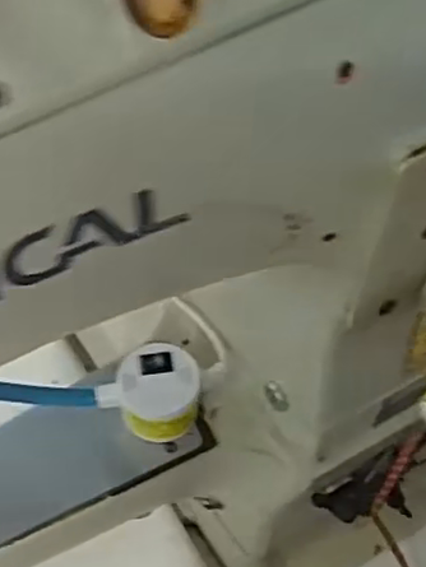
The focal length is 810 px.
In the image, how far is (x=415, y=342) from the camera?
33.7 cm

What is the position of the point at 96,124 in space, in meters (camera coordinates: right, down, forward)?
(-0.026, -0.034, 0.181)

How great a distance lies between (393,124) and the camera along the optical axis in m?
0.22

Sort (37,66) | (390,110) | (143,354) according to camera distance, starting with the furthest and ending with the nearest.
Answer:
(143,354) > (390,110) > (37,66)

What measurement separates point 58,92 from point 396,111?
0.293 feet

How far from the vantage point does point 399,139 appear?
0.22 m

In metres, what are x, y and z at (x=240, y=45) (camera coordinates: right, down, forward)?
(0.006, -0.052, 0.190)

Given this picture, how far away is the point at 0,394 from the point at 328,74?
196 millimetres

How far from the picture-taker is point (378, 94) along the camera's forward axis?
21.2 centimetres

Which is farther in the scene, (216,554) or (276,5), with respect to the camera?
(216,554)

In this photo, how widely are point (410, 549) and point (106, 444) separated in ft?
0.81

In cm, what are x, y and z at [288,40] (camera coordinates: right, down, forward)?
(1.7, -5.4, 19.5)

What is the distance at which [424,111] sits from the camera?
21.9 centimetres

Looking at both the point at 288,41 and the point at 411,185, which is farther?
the point at 411,185

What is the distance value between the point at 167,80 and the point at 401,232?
0.305 feet

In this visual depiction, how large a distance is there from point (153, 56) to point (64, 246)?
0.05 metres

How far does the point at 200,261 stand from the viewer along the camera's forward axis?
9.21 inches

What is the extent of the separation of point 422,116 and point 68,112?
0.10 m

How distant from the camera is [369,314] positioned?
281 mm

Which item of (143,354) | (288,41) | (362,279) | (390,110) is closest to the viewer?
(288,41)

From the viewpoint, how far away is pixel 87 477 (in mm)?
359

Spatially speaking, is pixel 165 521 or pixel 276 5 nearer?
pixel 276 5

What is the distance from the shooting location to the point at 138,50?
6.99 inches
